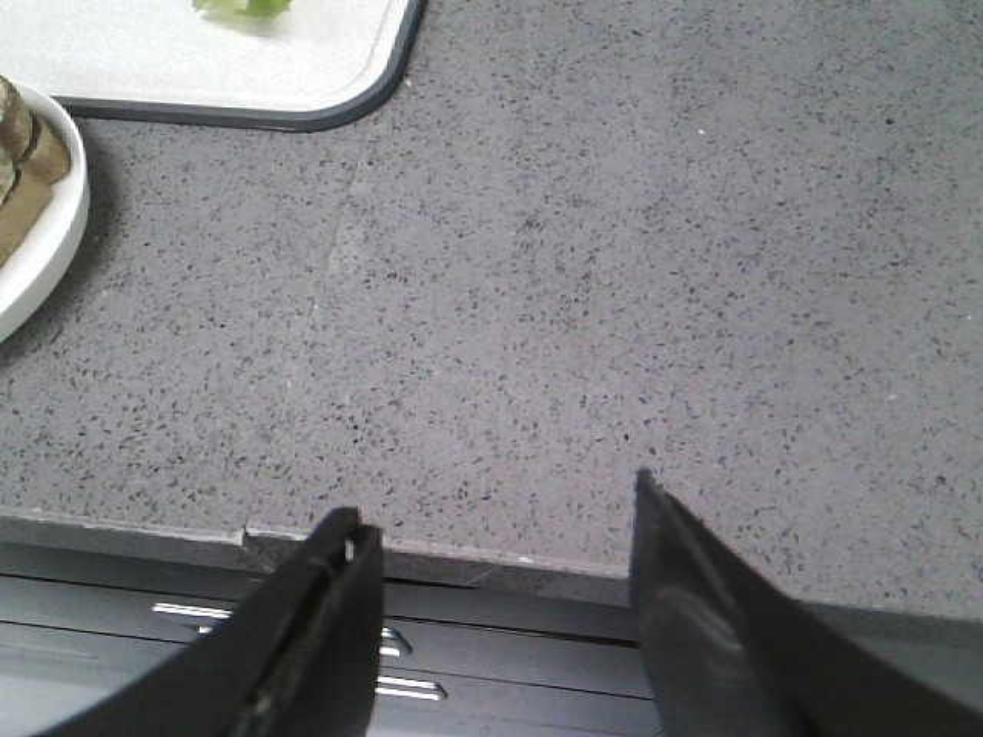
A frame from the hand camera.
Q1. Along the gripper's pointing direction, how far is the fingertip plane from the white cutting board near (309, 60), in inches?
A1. ~12.1 in

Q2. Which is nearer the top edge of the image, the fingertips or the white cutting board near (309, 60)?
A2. the white cutting board near (309, 60)

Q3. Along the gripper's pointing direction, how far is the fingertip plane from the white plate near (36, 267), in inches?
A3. ~7.6 in

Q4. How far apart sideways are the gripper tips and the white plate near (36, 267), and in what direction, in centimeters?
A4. 18.2 cm to the left

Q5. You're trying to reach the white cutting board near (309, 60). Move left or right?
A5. left

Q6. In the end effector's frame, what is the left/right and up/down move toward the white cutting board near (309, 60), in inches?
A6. 3.7 in to the left, 2.9 in up

